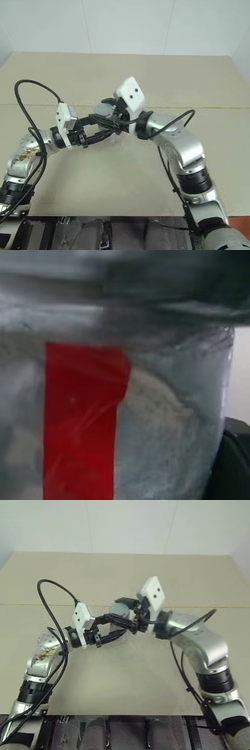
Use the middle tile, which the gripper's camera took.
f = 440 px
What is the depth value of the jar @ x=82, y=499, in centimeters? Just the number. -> 7.0
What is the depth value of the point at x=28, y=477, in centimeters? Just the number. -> 6.9
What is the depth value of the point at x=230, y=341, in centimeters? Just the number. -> 7.0
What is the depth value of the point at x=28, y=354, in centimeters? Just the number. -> 6.1
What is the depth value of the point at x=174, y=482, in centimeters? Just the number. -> 7.4
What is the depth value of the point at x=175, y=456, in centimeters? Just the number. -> 7.2
